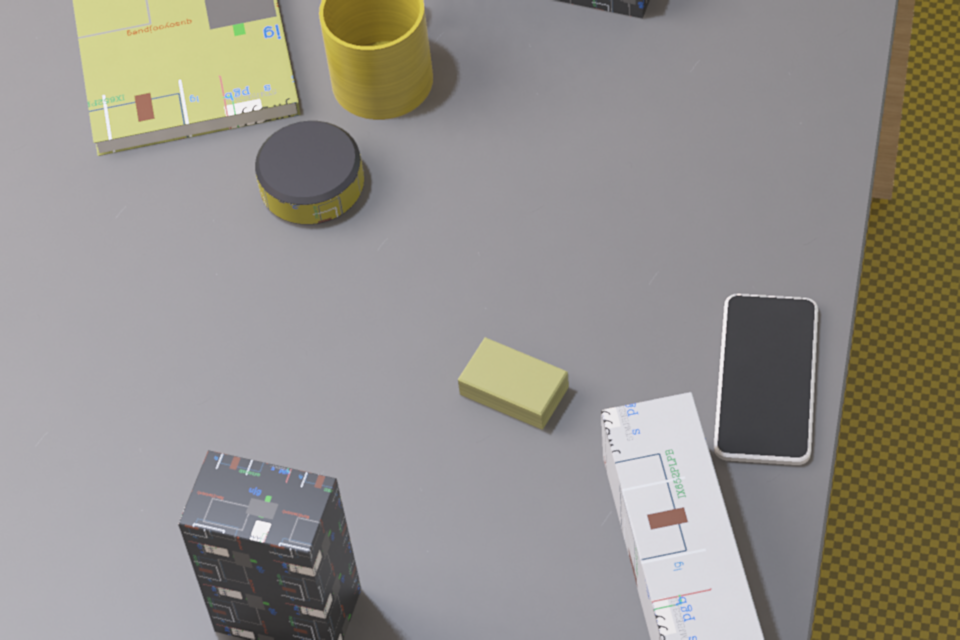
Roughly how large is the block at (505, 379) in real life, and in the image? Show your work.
True span ≈ 7.4 cm
Edges: (468, 363), (558, 402)
Apparent span = √((558 - 468)² + (402 - 363)²) = 98 px
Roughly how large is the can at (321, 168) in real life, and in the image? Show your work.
True span ≈ 8.3 cm
Edges: (258, 184), (360, 160)
Apparent span = √((360 - 258)² + (184 - 160)²) = 105 px
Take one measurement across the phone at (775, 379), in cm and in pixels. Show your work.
True span ≈ 7.0 cm
Edges: (719, 376), (813, 382)
Apparent span = √((813 - 719)² + (382 - 376)²) = 94 px
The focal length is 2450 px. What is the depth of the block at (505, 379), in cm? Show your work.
Distance from the camera = focal length · true span / apparent span = 2450 · 7.4 / 98 = 185.0 cm
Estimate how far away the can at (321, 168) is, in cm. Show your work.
Distance from the camera = focal length · true span / apparent span = 2450 · 8.3 / 105 = 193.7 cm
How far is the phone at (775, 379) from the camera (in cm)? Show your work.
Distance from the camera = focal length · true span / apparent span = 2450 · 7.0 / 94 = 182.4 cm
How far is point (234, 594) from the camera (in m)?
1.70
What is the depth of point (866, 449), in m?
2.61
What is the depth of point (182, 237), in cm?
196.1
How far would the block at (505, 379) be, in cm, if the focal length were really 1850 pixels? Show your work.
Distance from the camera = focal length · true span / apparent span = 1850 · 7.4 / 98 = 139.7 cm
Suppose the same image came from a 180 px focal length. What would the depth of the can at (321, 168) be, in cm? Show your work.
Distance from the camera = focal length · true span / apparent span = 180 · 8.3 / 105 = 14.2 cm
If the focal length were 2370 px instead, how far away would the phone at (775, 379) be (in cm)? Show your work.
Distance from the camera = focal length · true span / apparent span = 2370 · 7.0 / 94 = 176.5 cm
